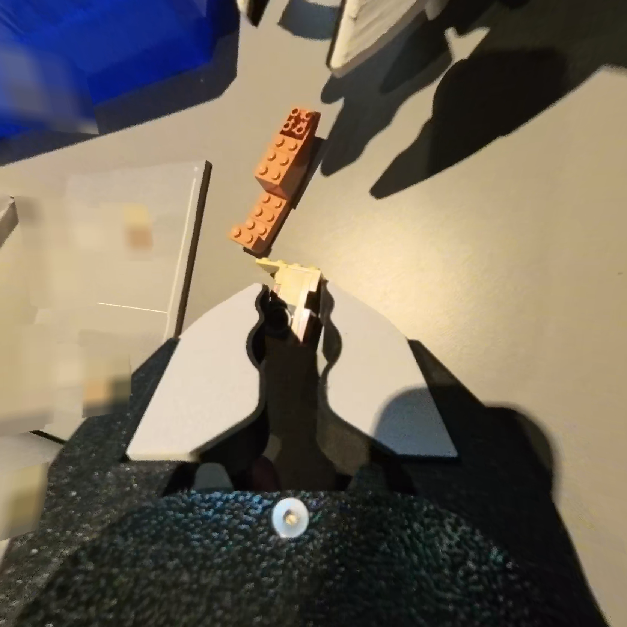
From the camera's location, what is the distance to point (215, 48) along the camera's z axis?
0.638 feet

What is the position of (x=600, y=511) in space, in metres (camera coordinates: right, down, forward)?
(0.096, 0.067, 0.109)

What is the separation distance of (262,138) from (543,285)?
15.8 centimetres

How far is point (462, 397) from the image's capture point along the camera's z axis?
0.255 feet

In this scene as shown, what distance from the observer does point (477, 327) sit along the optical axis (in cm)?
12.8

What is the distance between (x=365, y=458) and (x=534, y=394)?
88mm

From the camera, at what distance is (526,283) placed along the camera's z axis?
125 mm

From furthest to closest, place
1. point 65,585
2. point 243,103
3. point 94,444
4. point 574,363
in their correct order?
point 243,103, point 574,363, point 94,444, point 65,585

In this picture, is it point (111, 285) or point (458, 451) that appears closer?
point (458, 451)

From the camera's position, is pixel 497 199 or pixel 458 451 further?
pixel 497 199

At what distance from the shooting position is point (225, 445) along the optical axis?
2.55 inches

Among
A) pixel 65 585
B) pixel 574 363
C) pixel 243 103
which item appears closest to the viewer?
pixel 65 585

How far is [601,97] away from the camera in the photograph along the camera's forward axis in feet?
0.416

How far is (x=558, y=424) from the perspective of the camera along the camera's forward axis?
0.380ft

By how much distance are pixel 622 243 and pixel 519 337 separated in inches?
1.90

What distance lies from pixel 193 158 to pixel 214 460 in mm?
187

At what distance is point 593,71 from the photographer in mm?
129

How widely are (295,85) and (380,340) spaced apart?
0.529 feet

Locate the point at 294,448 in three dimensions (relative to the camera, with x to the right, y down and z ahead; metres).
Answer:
(-0.010, 0.063, 0.142)

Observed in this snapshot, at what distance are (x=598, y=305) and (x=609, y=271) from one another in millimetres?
13

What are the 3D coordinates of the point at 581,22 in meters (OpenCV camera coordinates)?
(0.110, -0.121, 0.133)

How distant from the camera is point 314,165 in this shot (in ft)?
0.527

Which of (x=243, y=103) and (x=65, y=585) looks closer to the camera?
(x=65, y=585)
